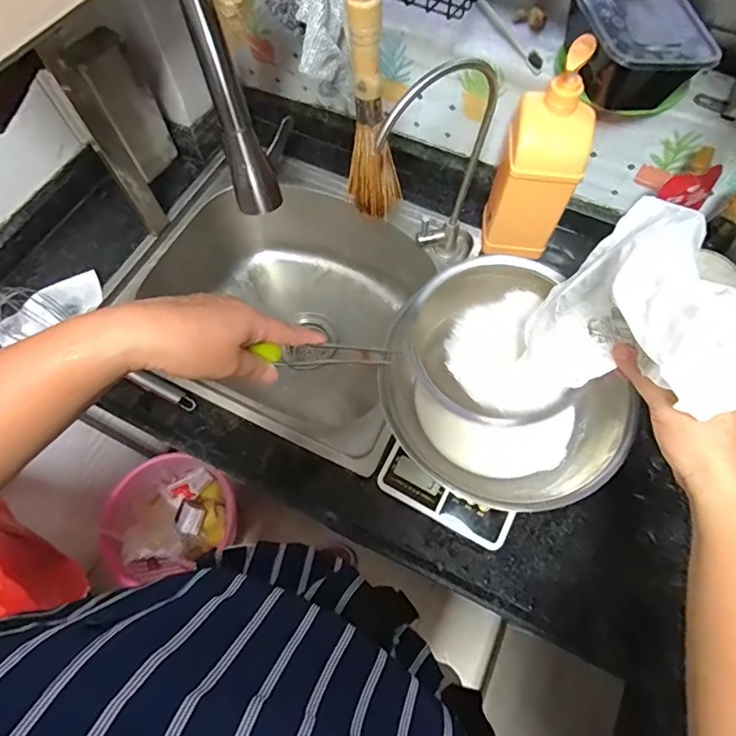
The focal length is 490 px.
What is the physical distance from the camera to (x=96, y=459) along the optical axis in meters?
1.100

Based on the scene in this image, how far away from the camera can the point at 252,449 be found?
1.961 feet

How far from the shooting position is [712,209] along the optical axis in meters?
0.596

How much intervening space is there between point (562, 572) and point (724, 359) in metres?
0.361

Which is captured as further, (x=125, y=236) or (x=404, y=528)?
(x=125, y=236)

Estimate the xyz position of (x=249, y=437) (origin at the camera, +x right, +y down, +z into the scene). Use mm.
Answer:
(-143, 83, 600)

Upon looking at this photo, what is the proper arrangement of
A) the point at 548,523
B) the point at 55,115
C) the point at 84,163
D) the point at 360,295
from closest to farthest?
the point at 548,523 → the point at 55,115 → the point at 84,163 → the point at 360,295

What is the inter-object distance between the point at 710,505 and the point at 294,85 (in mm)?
762

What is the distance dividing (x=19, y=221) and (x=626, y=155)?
82.8 centimetres

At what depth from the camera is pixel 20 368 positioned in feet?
0.943

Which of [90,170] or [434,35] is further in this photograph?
[90,170]

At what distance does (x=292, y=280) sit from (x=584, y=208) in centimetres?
51.8

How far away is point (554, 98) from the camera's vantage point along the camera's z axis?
51.1cm

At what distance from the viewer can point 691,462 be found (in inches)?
12.33

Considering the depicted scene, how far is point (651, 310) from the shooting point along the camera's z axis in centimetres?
28.4

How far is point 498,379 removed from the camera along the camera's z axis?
0.489m

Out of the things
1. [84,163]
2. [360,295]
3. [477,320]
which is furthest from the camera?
[360,295]

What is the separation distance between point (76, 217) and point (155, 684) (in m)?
0.721

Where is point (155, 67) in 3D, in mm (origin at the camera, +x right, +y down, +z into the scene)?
(-295, -418, 658)

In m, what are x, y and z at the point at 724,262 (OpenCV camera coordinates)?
(0.425, -0.125, 0.563)

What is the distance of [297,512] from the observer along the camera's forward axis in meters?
0.582

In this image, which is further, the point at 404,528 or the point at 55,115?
the point at 55,115

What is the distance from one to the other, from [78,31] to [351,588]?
0.732 m
